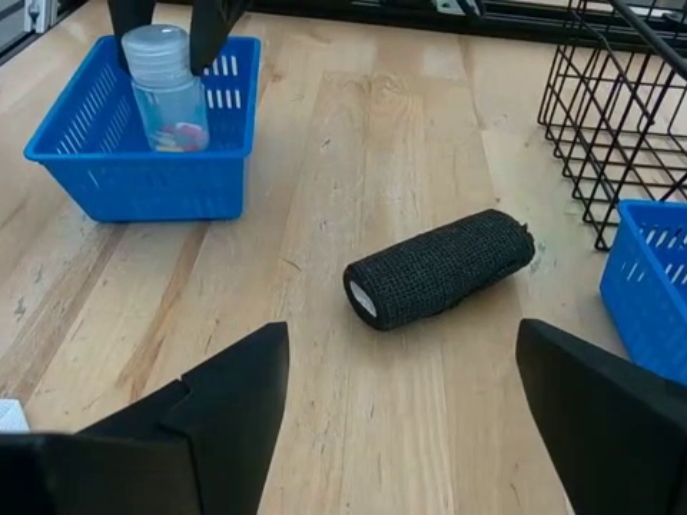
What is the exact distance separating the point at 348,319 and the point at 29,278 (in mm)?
175

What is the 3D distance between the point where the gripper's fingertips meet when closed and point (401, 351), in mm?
131

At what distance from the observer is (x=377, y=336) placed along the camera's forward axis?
240mm

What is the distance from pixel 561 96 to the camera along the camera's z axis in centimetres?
44.0

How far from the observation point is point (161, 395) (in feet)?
0.227

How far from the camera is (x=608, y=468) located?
7.1 centimetres

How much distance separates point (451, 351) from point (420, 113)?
0.237m

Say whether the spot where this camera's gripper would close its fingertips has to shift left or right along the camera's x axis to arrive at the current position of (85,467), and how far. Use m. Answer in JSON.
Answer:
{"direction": "left", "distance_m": 0.036}

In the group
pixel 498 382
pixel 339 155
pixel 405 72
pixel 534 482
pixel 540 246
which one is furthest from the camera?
pixel 405 72

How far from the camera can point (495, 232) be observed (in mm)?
252

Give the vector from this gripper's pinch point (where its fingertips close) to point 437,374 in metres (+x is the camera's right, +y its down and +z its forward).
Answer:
(0.033, 0.039, 0.119)

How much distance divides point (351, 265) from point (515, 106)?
0.919ft

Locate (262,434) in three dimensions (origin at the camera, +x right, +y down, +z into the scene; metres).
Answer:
(-0.015, 0.033, 0.086)

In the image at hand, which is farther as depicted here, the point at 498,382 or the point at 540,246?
the point at 540,246

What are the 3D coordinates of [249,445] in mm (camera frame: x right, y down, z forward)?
(-16, 32, 79)

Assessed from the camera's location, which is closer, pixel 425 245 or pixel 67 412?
pixel 67 412

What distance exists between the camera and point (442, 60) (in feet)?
1.564

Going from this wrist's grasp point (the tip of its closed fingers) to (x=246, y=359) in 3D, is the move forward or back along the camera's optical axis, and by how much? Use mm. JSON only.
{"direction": "back", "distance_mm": 26}

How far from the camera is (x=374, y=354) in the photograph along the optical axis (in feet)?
0.765

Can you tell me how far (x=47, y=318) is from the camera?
237 mm

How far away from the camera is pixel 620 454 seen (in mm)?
68

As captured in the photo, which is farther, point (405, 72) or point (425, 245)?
point (405, 72)

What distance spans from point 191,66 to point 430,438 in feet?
0.712

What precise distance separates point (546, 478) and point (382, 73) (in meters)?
0.374

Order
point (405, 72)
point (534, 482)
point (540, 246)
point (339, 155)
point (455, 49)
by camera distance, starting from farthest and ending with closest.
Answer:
point (455, 49) → point (405, 72) → point (339, 155) → point (540, 246) → point (534, 482)

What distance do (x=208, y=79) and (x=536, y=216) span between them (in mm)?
260

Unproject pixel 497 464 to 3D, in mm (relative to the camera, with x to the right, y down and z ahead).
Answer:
(68, 91, 199)
